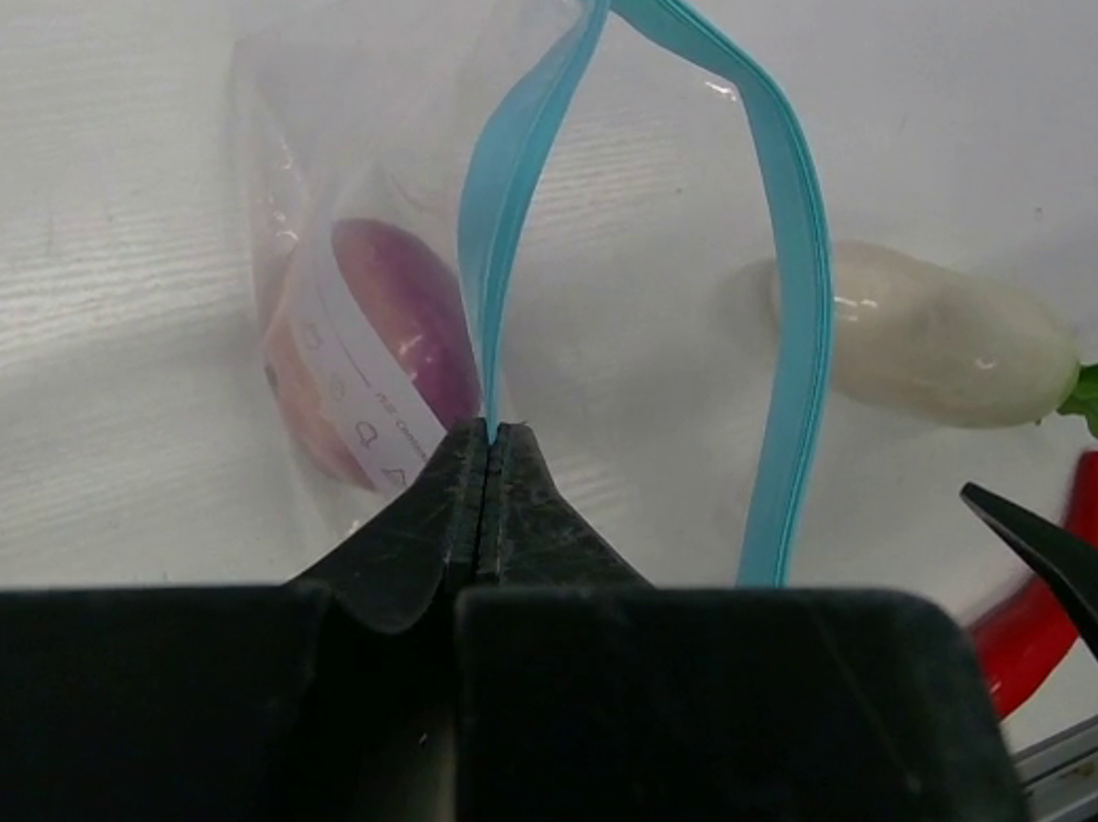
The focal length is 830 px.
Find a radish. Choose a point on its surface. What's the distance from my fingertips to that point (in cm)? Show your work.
Where the fingertips would meet: pixel (494, 437), depth ≈ 14.9 cm
Radish: pixel (949, 346), depth ≈ 29.2 cm
Ahead = object depth - fingertip depth = 29.2 - 14.9 = 14.3 cm
Right of the fingertips ≈ 15.6 cm
Down from the fingertips ≈ -1.6 cm
Distance = sqrt(ahead^2 + right^2 + down^2) = sqrt(14.3^2 + 15.6^2 + (-1.6)^2) = 21.2 cm
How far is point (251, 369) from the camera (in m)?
0.271
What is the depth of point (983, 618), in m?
0.356
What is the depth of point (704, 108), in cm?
31.5
